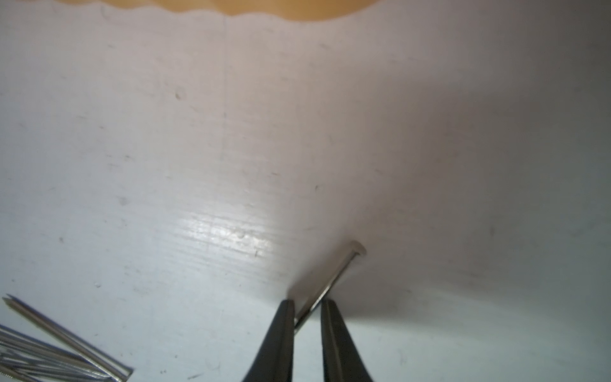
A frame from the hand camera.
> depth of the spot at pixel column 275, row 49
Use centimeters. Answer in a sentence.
The z-distance from the camera to the spot at pixel column 275, row 49 is 6.1 centimetres.
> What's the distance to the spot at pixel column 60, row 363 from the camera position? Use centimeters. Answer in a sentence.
The spot at pixel column 60, row 363 lies at roughly 10.8 centimetres from the camera.
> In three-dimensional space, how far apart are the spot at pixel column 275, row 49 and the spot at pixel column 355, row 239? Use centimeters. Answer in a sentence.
The actual distance between the spot at pixel column 275, row 49 and the spot at pixel column 355, row 239 is close to 6.2 centimetres.
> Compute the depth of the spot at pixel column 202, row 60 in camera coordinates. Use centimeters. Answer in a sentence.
The distance from the camera to the spot at pixel column 202, row 60 is 6.3 centimetres.
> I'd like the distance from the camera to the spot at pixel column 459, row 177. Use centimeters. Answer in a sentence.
The distance from the camera to the spot at pixel column 459, row 177 is 6.8 centimetres.
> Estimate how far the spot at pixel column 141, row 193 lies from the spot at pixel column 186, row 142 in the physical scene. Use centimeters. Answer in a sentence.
A straight line from the spot at pixel column 186, row 142 to the spot at pixel column 141, row 193 would be 2.6 centimetres long.
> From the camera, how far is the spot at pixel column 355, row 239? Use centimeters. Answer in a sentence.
The distance from the camera to the spot at pixel column 355, row 239 is 7.7 centimetres.
